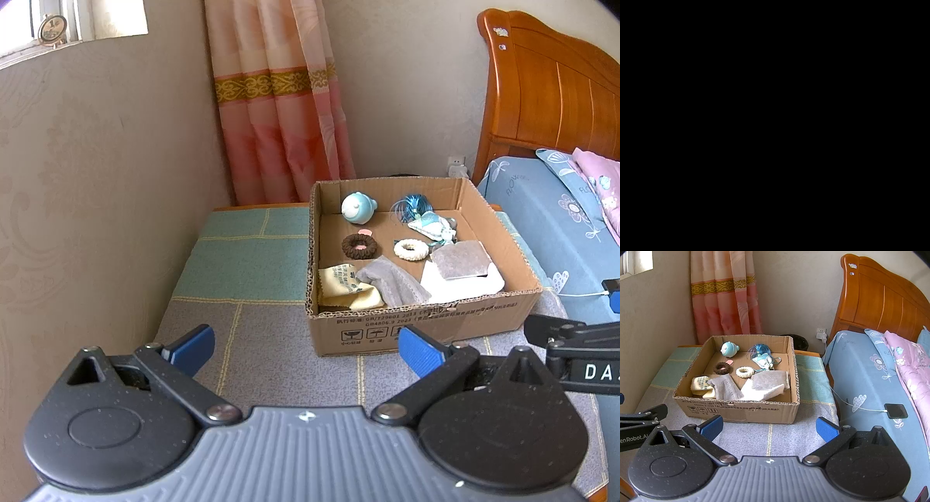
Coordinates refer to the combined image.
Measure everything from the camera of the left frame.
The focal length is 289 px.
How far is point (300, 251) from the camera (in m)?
0.425
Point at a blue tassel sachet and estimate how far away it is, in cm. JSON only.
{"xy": [426, 222], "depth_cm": 39.5}
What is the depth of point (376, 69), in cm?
87.4
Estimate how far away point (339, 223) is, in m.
0.443
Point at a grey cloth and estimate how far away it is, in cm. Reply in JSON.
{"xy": [391, 284], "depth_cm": 30.7}
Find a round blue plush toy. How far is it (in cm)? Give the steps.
Position in the image: (359, 209)
Endpoints: (343, 200), (372, 217)
Span in the image = √((372 − 343)² + (217 − 200)²) = 34 px
True span ≈ 4.8 cm
Distance from the camera = focal length × true span ÷ span in the image = 289 × 4.8 ÷ 34 = 40.8 cm
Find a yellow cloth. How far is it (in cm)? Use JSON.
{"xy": [345, 286], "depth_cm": 31.0}
